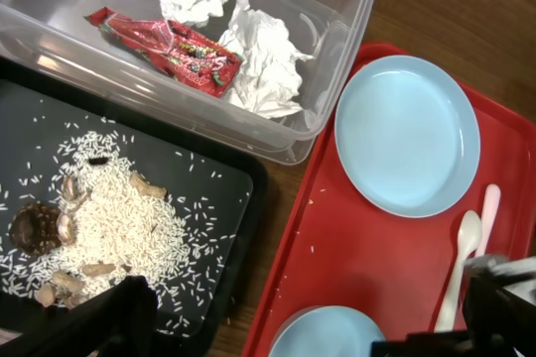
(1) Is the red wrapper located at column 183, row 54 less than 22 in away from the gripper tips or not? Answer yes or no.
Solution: Yes
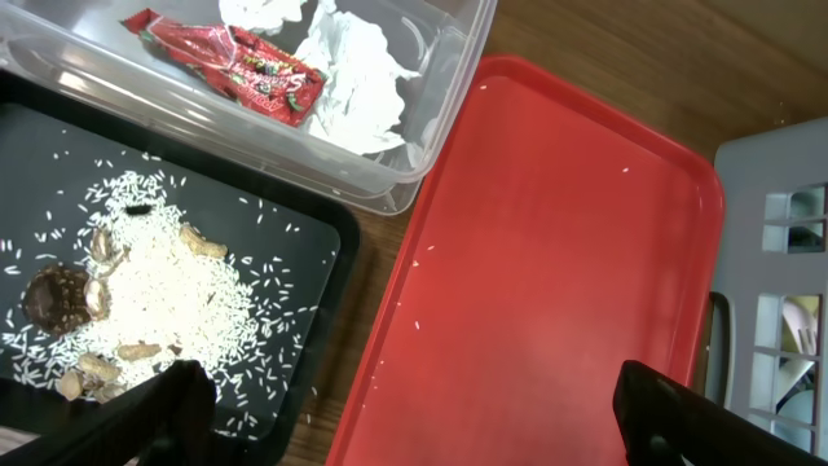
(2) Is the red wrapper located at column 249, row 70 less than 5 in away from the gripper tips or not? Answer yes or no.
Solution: No
